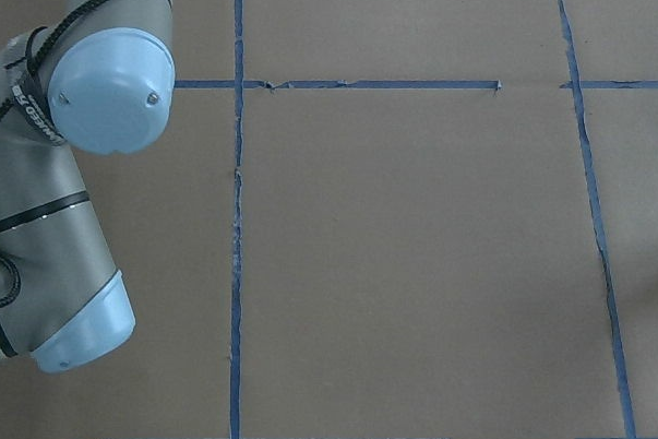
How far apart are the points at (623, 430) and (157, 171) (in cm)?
55.1
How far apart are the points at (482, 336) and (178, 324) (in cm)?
31.8
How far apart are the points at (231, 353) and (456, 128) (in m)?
0.36
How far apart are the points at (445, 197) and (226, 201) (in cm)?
24.5
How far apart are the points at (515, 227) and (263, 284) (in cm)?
28.4
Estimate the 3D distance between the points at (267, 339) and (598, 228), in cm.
38.2
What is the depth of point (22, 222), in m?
0.51
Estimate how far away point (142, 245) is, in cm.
82.7
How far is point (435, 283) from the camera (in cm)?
81.8
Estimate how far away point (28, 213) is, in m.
0.51
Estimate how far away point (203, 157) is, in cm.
86.4
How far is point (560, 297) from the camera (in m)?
0.81
